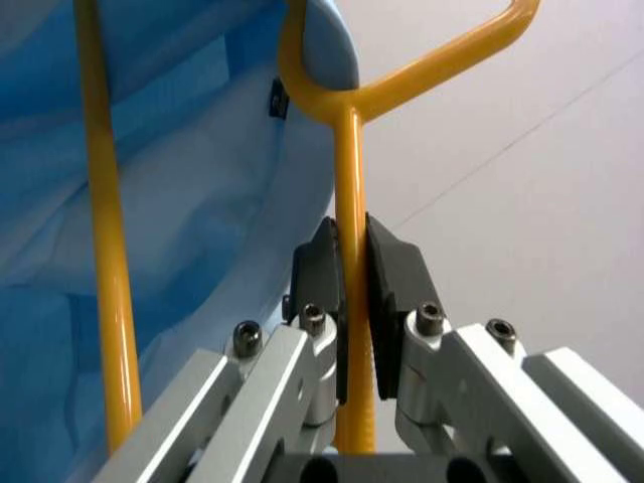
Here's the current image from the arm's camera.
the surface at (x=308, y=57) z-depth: 0.143 meters
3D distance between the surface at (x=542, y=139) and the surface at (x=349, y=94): 0.501 meters
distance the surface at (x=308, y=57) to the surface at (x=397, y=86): 0.040 meters
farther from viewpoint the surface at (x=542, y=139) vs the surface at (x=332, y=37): The surface at (x=542, y=139)
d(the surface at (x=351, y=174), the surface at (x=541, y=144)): 0.509 meters
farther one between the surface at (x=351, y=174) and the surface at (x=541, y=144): The surface at (x=541, y=144)
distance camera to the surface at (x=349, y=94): 0.135 meters
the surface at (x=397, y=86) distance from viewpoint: 0.136 meters
